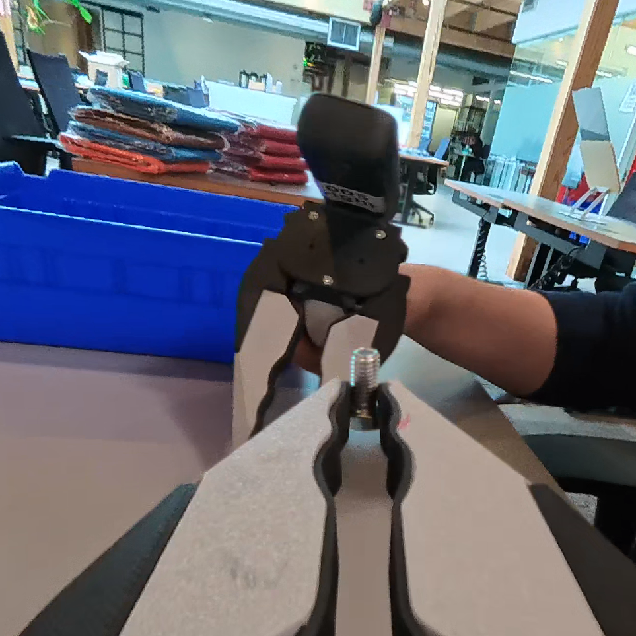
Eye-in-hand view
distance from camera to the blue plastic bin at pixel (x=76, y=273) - 42 centimetres.
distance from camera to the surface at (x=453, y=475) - 9 centimetres.
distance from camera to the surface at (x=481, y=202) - 372 centimetres.
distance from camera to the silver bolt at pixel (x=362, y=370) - 14 centimetres.
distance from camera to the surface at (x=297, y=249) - 32 centimetres.
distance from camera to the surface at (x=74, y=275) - 42 centimetres.
